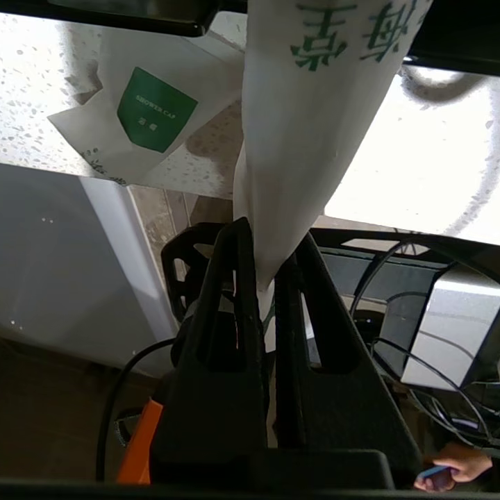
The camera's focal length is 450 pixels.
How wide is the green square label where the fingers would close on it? About 1.1 inches, judging by the image.
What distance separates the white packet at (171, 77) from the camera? 7.2 inches or so.
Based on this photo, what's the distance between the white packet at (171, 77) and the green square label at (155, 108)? Estimated: 0.5 inches.
